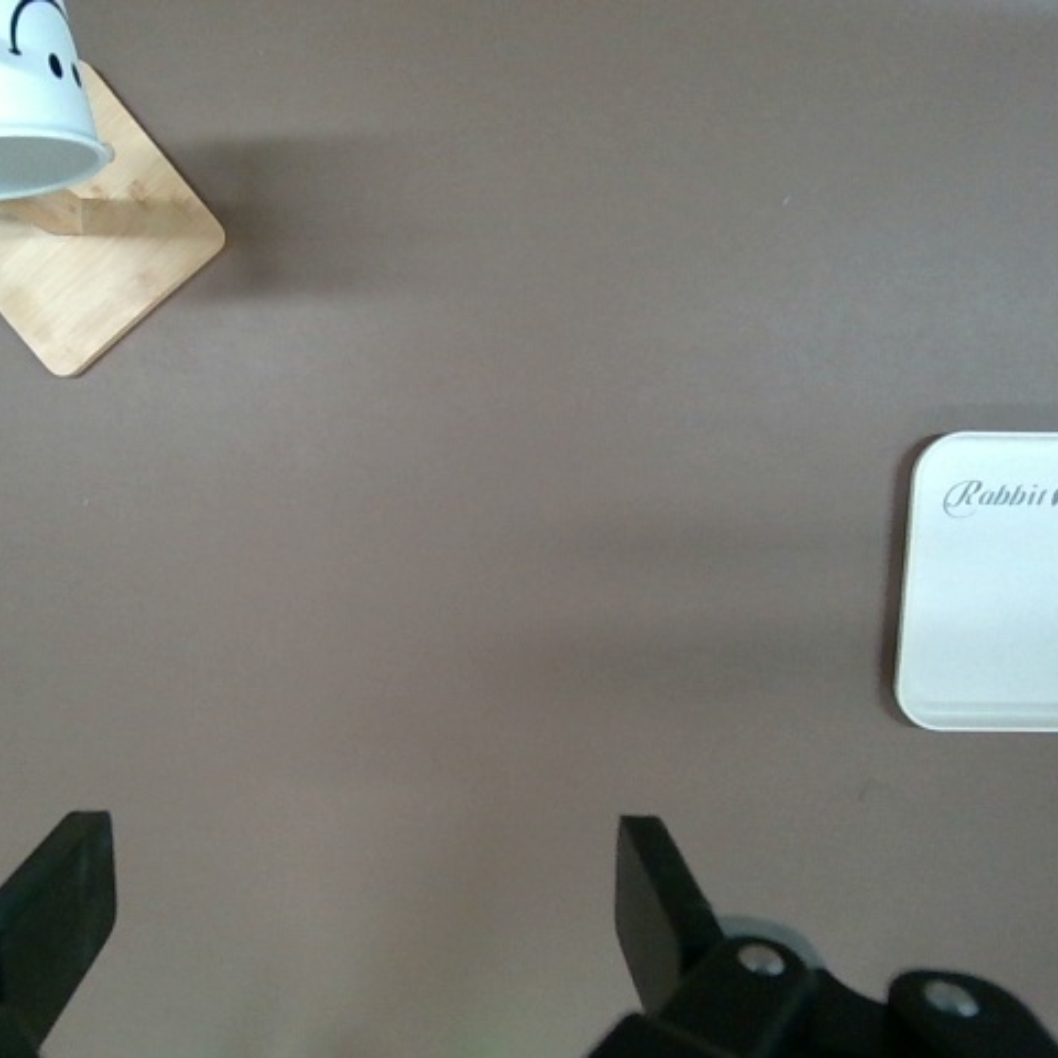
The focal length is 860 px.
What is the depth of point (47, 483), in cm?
63.0
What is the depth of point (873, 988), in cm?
66.7
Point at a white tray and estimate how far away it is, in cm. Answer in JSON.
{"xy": [1008, 644], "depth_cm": 62.9}
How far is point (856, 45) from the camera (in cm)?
58.3
